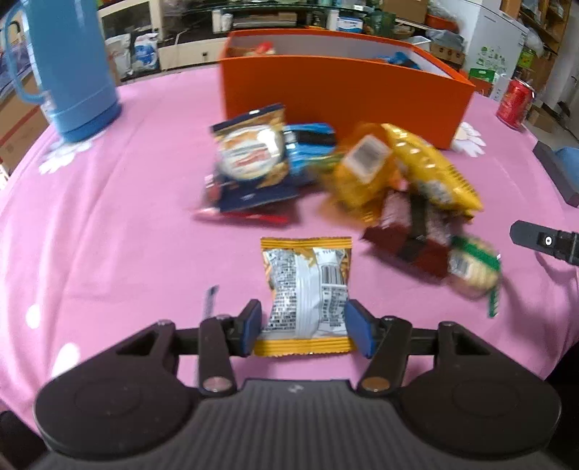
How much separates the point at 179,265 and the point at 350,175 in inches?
5.71

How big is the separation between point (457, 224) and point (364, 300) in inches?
5.28

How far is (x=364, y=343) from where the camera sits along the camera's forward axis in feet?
0.364

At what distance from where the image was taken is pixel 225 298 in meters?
0.178

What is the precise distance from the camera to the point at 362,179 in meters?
0.192

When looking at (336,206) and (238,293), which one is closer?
(238,293)

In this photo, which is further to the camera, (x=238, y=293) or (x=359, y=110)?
(x=359, y=110)

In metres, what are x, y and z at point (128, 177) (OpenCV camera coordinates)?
(-0.185, -0.069, 0.246)

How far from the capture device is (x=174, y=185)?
0.240m

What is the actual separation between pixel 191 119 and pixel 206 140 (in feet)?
0.214

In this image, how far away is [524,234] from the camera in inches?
5.85

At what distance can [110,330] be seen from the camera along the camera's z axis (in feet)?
0.504

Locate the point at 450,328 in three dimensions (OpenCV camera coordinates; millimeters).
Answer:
(57, 33, 87)

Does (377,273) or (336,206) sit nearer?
(377,273)

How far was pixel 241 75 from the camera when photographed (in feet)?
0.681

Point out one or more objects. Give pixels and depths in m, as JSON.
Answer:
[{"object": "pink cloth", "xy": [108, 216], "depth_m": 0.214}]

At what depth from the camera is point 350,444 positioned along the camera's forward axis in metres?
0.041

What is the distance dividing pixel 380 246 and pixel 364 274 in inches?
1.06
